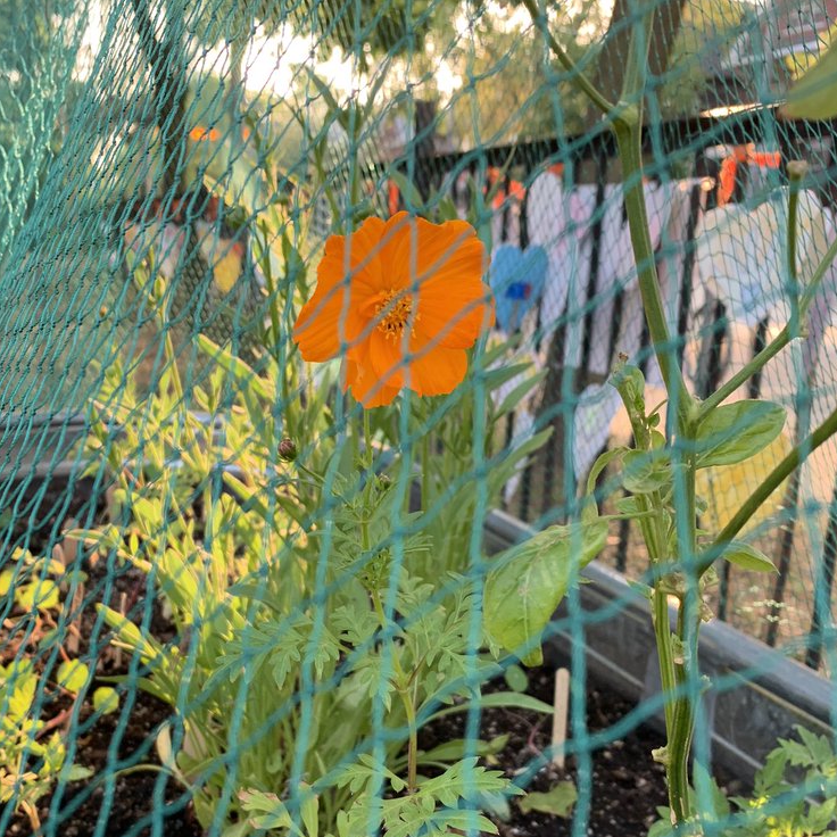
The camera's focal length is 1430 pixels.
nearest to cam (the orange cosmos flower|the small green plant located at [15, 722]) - the orange cosmos flower
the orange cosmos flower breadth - 7.1 cm
